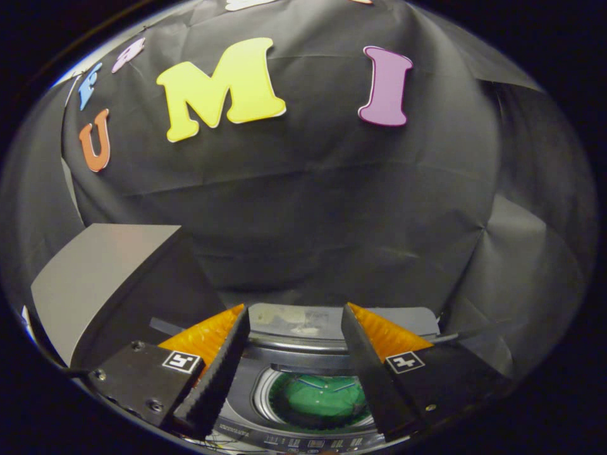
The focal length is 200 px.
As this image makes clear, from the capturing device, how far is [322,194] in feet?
1.816

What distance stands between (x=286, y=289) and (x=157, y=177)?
0.725 meters

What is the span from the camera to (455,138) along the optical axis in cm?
36.8

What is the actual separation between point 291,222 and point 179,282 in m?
0.400

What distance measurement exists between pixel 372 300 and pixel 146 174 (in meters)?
1.067

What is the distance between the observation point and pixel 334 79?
34.3cm

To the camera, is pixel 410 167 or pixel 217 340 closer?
pixel 217 340

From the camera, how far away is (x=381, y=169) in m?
0.487

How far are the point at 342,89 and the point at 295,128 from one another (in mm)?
165

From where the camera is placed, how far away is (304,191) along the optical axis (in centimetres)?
55.4

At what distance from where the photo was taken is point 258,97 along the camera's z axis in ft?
1.246

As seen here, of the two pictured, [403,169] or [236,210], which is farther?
[236,210]

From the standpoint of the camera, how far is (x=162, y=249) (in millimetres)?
246

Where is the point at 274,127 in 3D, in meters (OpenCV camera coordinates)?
(-0.071, -0.280, 0.440)

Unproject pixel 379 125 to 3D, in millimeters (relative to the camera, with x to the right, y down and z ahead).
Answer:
(187, -286, 412)

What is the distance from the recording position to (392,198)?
531 millimetres

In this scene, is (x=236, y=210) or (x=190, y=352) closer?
(x=190, y=352)
